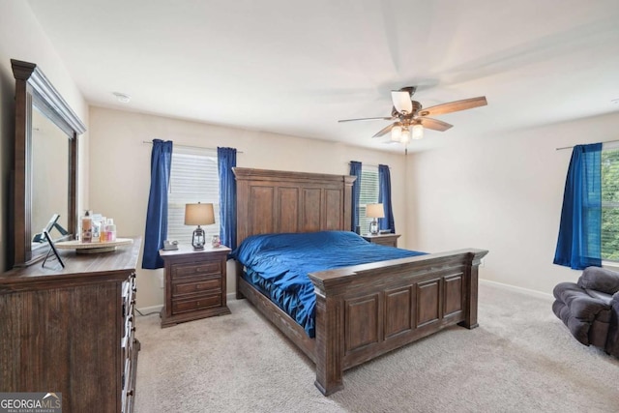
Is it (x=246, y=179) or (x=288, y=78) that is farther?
(x=246, y=179)

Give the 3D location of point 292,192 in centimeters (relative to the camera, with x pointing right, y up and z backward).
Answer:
(-28, 22, -432)

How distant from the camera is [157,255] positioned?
133 inches

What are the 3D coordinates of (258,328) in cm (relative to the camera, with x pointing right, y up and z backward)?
(-56, -135, -292)

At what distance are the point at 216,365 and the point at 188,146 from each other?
2750 millimetres

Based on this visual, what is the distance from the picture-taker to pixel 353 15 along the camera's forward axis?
1.63 metres

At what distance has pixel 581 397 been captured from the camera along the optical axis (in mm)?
1898

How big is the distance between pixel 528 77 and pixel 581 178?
2.18m

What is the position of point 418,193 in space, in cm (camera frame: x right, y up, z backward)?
(241, 28, -582)

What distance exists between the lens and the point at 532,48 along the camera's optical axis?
197cm

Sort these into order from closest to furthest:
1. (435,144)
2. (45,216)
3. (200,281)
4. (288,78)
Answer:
(45,216) → (288,78) → (200,281) → (435,144)

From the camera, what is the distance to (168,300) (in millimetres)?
3008

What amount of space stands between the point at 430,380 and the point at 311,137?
3.76 meters

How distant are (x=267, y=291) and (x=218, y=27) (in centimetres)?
241

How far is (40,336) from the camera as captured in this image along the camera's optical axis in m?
1.08

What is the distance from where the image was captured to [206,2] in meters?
1.54

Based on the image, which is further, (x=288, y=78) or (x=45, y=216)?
(x=288, y=78)

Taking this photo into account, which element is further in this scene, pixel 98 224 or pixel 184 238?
pixel 184 238

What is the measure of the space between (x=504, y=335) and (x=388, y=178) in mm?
3476

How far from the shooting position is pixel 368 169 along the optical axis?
5547 mm

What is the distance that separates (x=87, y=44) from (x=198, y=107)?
1.27 metres

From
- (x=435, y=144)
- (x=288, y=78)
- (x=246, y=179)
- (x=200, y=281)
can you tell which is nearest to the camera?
(x=288, y=78)

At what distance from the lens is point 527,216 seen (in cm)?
411
